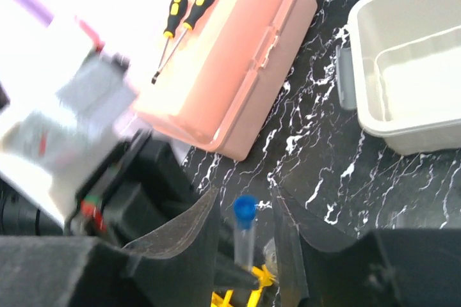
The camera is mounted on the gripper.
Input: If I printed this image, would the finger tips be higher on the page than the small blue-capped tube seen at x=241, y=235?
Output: Yes
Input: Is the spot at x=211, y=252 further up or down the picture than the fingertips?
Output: Down
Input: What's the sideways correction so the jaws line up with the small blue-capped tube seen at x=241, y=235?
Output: Right 0.2 centimetres
